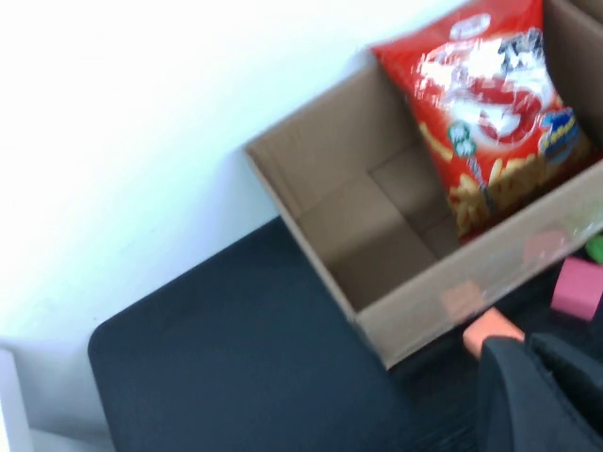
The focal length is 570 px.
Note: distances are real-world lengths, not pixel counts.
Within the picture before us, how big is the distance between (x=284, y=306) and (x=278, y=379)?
3.11 inches

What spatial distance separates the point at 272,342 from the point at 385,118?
266 millimetres

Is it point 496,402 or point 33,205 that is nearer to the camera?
point 496,402

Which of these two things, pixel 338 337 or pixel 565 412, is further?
pixel 338 337

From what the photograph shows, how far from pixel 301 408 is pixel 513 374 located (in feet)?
1.593

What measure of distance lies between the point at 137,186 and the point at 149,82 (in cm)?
11.5

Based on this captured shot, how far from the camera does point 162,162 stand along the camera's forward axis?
1.766ft

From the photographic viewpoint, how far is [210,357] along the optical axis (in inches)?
24.13

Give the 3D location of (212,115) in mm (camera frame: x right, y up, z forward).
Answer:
(-78, 110, 524)

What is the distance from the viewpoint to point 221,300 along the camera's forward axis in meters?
0.644

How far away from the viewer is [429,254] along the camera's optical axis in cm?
59.4

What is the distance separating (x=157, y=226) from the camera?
0.597 metres

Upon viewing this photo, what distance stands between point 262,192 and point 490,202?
0.790 ft

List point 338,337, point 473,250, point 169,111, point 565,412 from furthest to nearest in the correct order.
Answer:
point 338,337
point 169,111
point 473,250
point 565,412

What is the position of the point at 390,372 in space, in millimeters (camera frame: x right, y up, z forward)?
(89, -133, 547)

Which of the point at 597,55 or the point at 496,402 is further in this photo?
the point at 597,55

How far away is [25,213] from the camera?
20.10 inches

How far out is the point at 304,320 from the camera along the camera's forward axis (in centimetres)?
60.1

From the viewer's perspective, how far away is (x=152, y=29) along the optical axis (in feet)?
1.436

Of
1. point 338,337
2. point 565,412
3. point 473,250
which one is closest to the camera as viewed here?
point 565,412

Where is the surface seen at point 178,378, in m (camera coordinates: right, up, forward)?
(-0.128, -0.155, 0.612)

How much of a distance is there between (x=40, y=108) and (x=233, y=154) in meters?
0.187

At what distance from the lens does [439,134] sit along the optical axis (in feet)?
1.757
